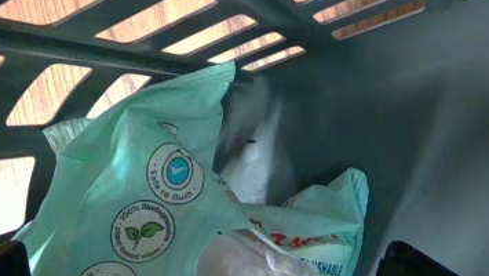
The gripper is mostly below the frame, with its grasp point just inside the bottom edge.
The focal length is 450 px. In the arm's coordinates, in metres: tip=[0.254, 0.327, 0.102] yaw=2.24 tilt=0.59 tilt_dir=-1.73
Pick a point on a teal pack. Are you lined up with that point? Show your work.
Teal pack: pixel (141, 210)
Going straight down, the gripper lands at: (211, 254)
Gap right in the image ≈ -0.012 m
Gap up in the image ≈ 0.011 m
Image right, in the arm's axes = (cos(yaw), sin(yaw)) = (cos(2.24), sin(2.24)) = (-0.620, 0.784)
Image up, in the arm's axes = (-sin(yaw), cos(yaw)) = (-0.784, -0.620)
Move = gap right × image right + gap up × image up = -0.012 × (-0.620, 0.784) + 0.011 × (-0.784, -0.620) = (-0.001, -0.016) m
Target = tip + move = (0.254, 0.327) + (-0.001, -0.016) = (0.253, 0.311) m
Length of the move = √((-0.001)² + (-0.016)²) = 0.016 m
Lined up (within 0.02 m)? 0.016 < 0.02, so yes
